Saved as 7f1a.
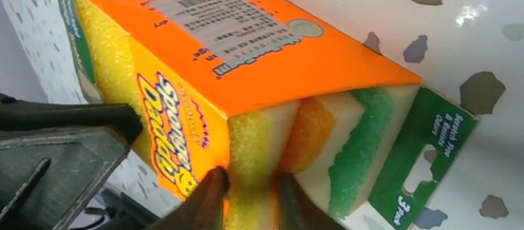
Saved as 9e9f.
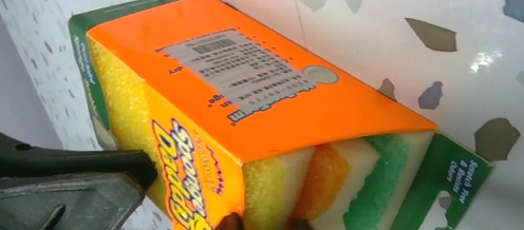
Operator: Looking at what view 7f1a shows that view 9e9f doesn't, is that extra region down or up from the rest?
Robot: Down
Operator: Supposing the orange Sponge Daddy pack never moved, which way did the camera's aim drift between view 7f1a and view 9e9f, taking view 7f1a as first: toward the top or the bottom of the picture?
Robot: The top
